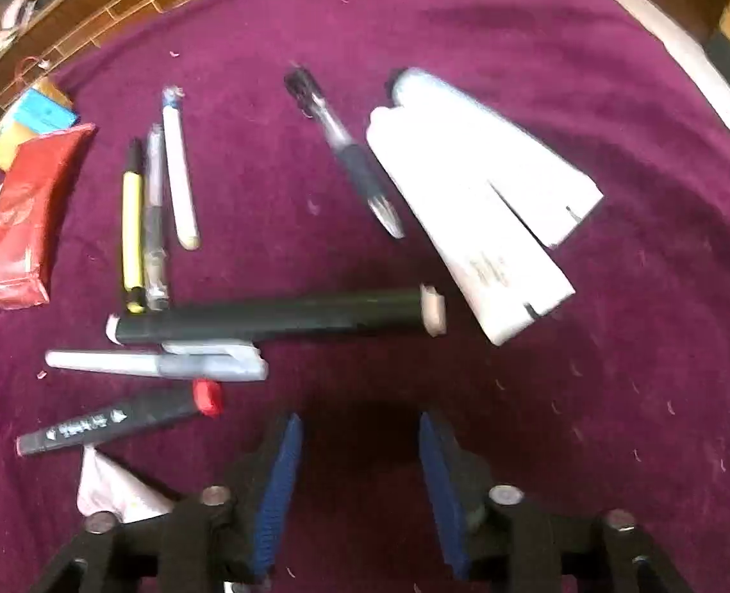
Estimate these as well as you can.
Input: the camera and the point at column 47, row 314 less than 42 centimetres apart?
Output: Yes.
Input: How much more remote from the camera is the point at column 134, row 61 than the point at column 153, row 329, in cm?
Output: 14.5 centimetres.
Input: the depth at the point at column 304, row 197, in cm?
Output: 16.8 centimetres.
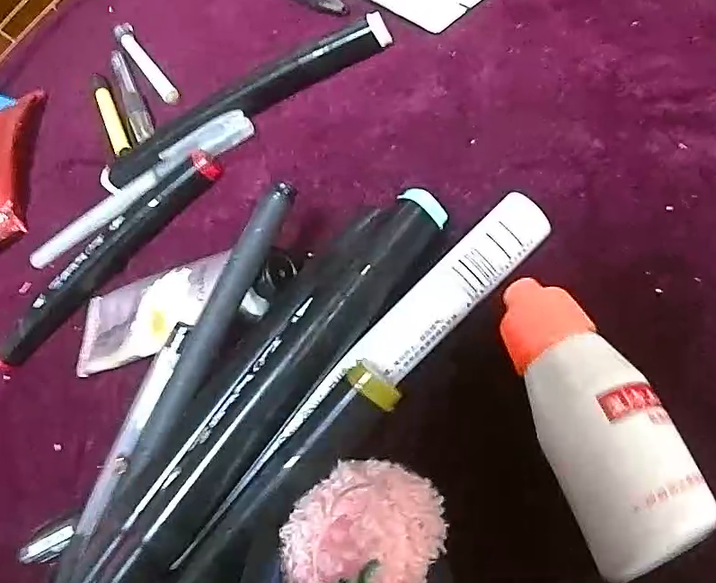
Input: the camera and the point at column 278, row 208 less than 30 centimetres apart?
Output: Yes.
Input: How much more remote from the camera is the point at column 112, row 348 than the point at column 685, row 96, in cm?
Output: 5.6 centimetres.
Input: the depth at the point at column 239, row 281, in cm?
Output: 15.2 centimetres.
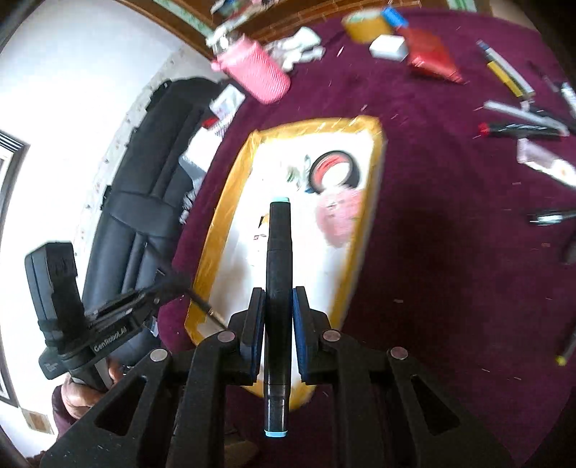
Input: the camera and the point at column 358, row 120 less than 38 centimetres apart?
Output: Yes.
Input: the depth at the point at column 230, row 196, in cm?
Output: 29.7 centimetres.
